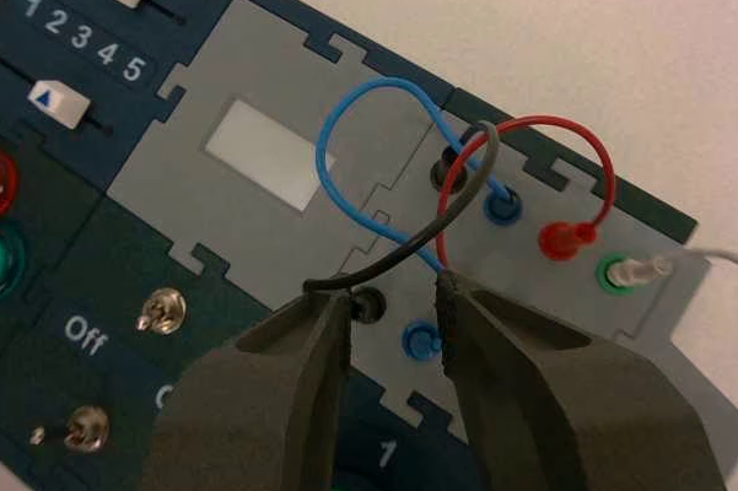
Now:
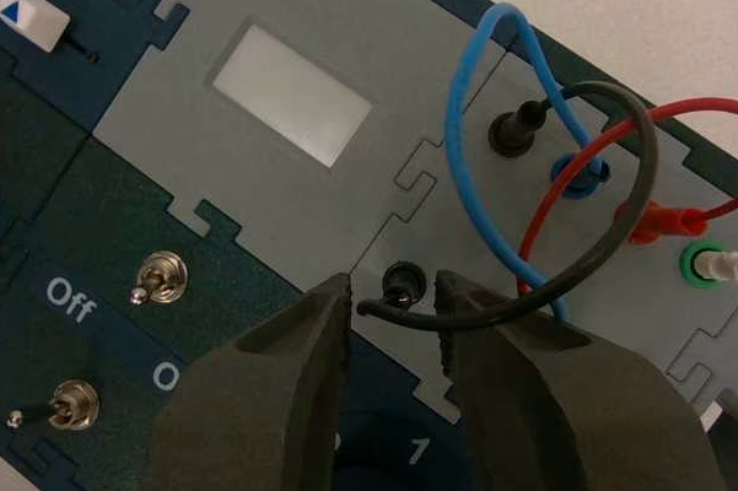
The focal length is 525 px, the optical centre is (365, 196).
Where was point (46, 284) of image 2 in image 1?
[65, 322]
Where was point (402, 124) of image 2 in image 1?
[359, 172]
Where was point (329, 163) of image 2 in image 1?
[301, 208]
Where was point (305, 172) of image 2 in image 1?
[281, 216]
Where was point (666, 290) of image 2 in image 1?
[587, 298]
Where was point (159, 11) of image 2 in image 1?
[161, 92]
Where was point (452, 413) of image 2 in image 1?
[414, 417]
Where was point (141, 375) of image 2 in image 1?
[146, 398]
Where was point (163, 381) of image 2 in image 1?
[164, 401]
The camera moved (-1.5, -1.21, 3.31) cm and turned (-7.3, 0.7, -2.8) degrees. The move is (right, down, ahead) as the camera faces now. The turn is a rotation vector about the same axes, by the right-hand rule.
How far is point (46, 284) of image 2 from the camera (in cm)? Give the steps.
Match in image 1: (65, 322)
Lens distortion: small
Corrected for the turn = (65, 322) rotated by (7.3, -0.7, 2.8) degrees = (59, 239)
Shift in y = 239 - 284 = -45 px
Pixels from centre = 239 - 196 = 43 px
Depth = (focal length * move down - pixels from centre * move ahead) / shift = (525 * (-1.21) - 43 * 3.31) / (-45) = (-635.25 - 142.33) / (-45) = -777.58 / (-45) = 17.3 cm
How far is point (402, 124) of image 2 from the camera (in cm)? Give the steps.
Match in image 1: (359, 172)
Lens distortion: small
Corrected for the turn = (359, 172) rotated by (7.3, -0.7, 2.8) degrees = (355, 104)
Shift in x = 355 - 402 = -47 px
Pixels from centre = 355 - 365 = -10 px
Depth = (focal length * move right - pixels from centre * move ahead) / shift = (525 * (-1.5) - (-10) * 3.31) / (-47) = (-787.5 - (-33.1)) / (-47) = -754.4 / (-47) = 16.1 cm
